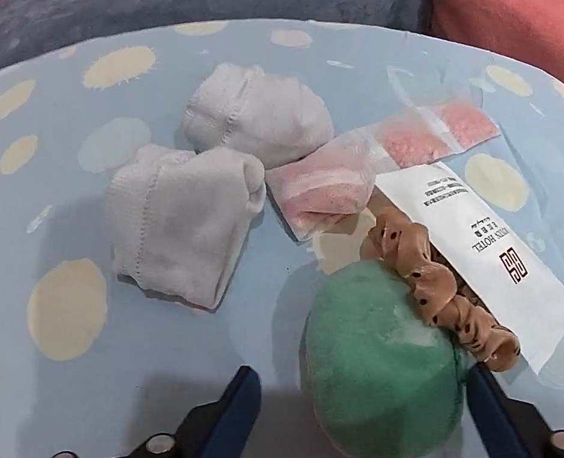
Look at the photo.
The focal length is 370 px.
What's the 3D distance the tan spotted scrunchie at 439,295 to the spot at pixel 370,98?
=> 16.2 cm.
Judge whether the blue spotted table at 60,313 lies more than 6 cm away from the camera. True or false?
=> True.
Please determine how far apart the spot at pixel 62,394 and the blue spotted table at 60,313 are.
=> 3.6 cm.
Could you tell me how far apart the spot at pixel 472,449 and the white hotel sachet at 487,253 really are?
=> 8.4 cm.
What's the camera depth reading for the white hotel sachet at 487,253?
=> 14.0 cm.
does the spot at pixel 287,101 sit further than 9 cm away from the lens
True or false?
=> True.
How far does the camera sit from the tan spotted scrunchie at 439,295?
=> 10.4 cm.
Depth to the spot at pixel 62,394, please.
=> 12.2 cm.
